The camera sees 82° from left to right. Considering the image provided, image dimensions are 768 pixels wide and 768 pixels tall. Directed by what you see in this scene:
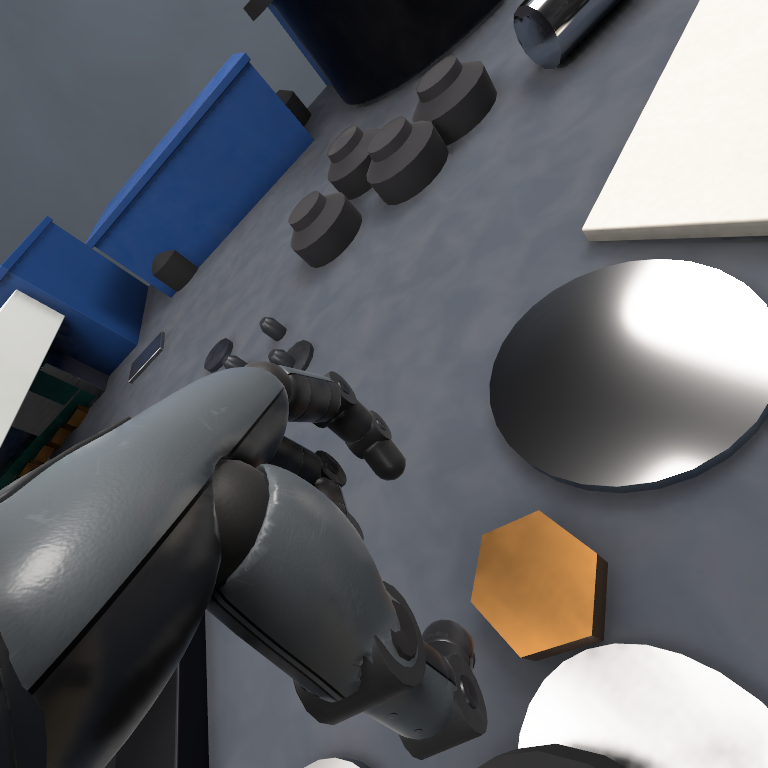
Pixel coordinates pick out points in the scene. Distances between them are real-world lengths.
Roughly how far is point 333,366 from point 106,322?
763 mm

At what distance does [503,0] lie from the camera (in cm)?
66.4

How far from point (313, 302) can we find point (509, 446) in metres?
0.351

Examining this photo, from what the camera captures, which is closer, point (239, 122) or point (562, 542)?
point (562, 542)

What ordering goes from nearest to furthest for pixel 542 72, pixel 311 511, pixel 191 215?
pixel 311 511 → pixel 542 72 → pixel 191 215

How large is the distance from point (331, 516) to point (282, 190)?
925 mm

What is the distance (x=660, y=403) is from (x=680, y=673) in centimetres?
11.9

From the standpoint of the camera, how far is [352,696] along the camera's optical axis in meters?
0.092

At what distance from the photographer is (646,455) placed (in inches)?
8.53

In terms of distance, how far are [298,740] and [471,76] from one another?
631 millimetres

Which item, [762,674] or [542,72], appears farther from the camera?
[542,72]

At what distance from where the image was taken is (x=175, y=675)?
0.326 metres

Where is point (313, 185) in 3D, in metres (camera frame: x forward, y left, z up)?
(0.783, 0.126, 0.356)

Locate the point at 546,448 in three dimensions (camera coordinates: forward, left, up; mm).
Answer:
(251, -93, -37)

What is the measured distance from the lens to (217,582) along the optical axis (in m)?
0.080

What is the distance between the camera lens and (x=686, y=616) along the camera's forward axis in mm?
185

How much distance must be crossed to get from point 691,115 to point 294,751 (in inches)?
18.84

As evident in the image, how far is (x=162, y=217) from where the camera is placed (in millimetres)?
917

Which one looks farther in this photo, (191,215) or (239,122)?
(191,215)

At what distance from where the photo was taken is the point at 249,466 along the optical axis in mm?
90

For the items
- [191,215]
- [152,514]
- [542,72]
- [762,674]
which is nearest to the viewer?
[152,514]

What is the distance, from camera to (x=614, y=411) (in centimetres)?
23.7

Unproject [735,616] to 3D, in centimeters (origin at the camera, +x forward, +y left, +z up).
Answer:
(17.6, -14.2, -9.4)
